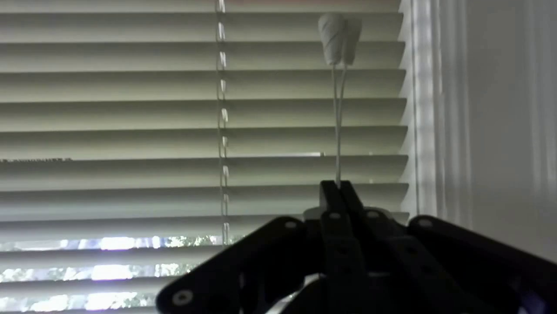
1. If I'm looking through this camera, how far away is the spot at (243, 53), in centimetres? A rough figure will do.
22 centimetres.
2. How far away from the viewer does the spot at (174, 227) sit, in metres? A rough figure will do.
0.22 metres.
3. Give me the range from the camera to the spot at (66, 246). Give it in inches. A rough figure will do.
9 inches.
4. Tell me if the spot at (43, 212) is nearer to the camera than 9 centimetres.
No.
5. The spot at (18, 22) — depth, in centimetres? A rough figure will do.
22 centimetres.
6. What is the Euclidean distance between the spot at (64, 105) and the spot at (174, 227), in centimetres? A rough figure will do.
11 centimetres.
